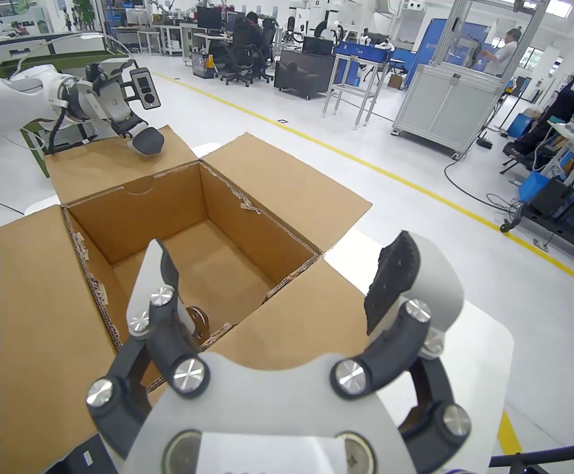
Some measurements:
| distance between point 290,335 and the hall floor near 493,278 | 1782 millimeters |
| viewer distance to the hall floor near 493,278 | 1297 millimeters |
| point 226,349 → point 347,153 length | 2503 millimeters |
